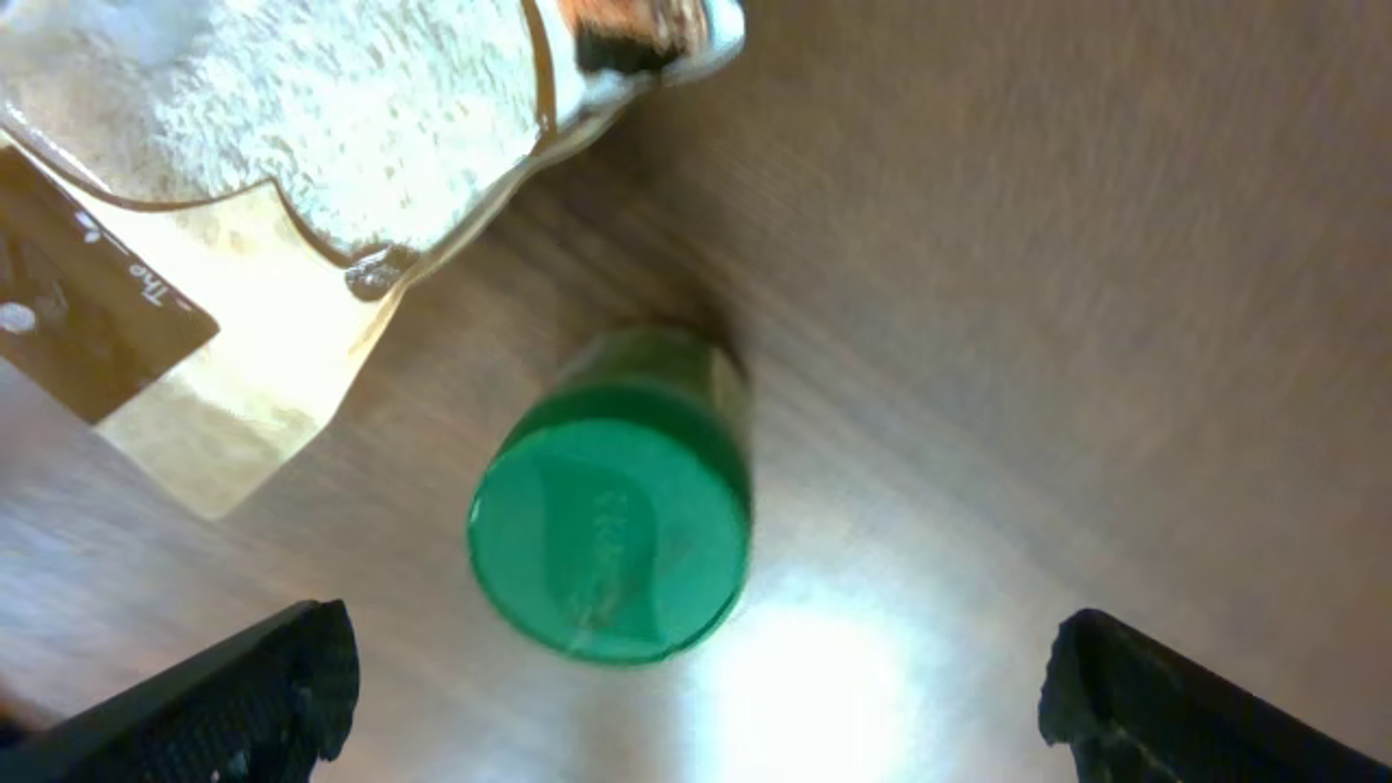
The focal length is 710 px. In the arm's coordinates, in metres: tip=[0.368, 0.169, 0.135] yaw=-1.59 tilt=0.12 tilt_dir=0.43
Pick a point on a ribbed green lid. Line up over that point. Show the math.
Ribbed green lid: pixel (605, 518)
Where the gripper would land: (705, 458)
Offset right in the image ≈ -0.022 m
Offset up in the image ≈ -0.014 m
Image right, in the arm's axes = (cos(yaw), sin(yaw)) = (cos(-1.59), sin(-1.59)) = (-0.019, -1.000)
Image up, in the arm's axes = (-sin(yaw), cos(yaw)) = (1.000, -0.019)
Move = offset right × image right + offset up × image up = -0.022 × (-0.019, -1.000) + (-0.014) × (1.000, -0.019) = (-0.014, 0.022) m
Goal = tip + move = (0.368, 0.169) + (-0.014, 0.022) = (0.354, 0.191) m
Distance to move = √((-0.014)² + 0.022²) = 0.026 m
Lined up already (within 0.02 m)? 0.026 ≥ 0.02, so no
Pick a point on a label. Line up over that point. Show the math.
Label: pixel (103, 327)
Where the gripper would land: (705, 458)
Offset right in the image ≈ -0.185 m
Offset up in the image ≈ 0.013 m
Image right, in the arm's axes = (cos(yaw), sin(yaw)) = (cos(-1.59), sin(-1.59)) = (-0.019, -1.000)
Image up, in the arm's axes = (-sin(yaw), cos(yaw)) = (1.000, -0.019)
Move = offset right × image right + offset up × image up = -0.185 × (-0.019, -1.000) + 0.013 × (1.000, -0.019) = (0.017, 0.185) m
Goal = tip + move = (0.368, 0.169) + (0.017, 0.185) = (0.385, 0.354) m
Distance to move = √(0.017² + 0.185²) = 0.186 m
Lined up already (within 0.02 m)? 0.186 ≥ 0.02, so no
